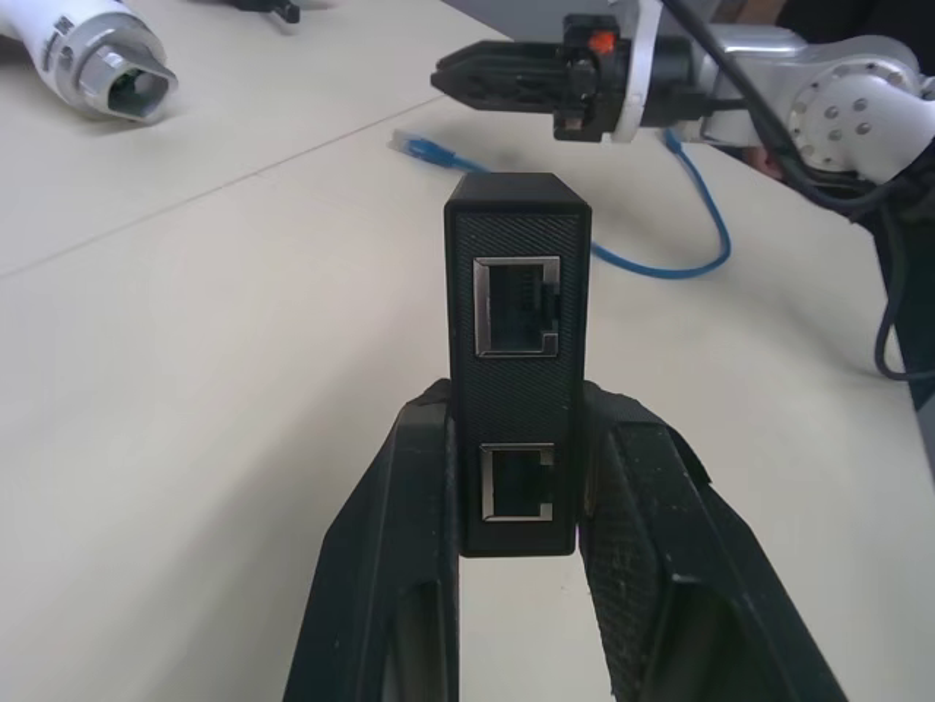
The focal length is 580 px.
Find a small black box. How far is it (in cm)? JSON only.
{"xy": [517, 230], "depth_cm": 7.9}
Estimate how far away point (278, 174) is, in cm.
30.4
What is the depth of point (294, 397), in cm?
21.2
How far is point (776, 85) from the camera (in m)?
0.29
